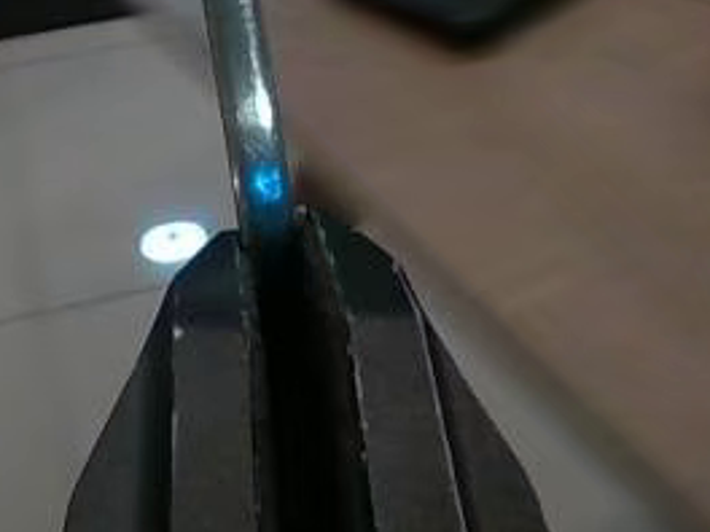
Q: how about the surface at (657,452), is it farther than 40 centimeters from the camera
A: No.
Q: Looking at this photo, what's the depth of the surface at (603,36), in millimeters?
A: ~416 millimeters.
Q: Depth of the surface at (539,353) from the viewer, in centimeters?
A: ~30.3 centimeters.
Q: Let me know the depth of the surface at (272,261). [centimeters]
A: ~10.0 centimeters.
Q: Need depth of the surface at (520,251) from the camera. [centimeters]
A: ~33.1 centimeters.
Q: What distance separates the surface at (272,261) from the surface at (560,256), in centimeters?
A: ~23.9 centimeters.
